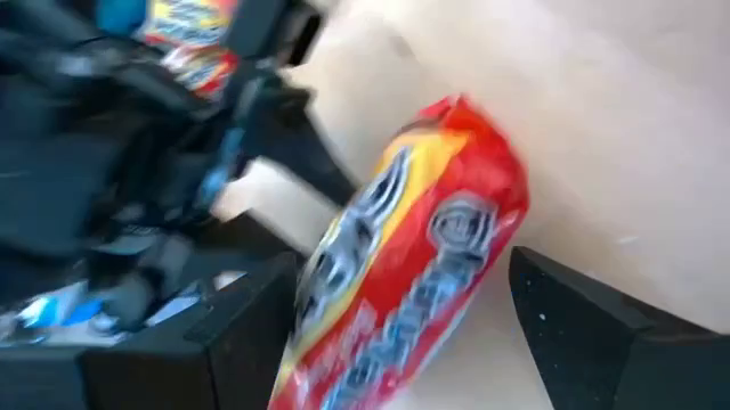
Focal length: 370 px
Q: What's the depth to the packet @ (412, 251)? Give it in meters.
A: Approx. 0.090 meters.
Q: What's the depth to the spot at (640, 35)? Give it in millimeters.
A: Approx. 117 millimeters.
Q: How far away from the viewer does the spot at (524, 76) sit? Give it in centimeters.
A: Approx. 14.3 centimeters.
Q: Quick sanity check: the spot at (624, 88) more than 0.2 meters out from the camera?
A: No.
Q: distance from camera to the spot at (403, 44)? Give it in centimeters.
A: Approx. 19.6 centimeters.
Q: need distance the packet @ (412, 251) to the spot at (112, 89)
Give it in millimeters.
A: Approx. 125 millimeters.
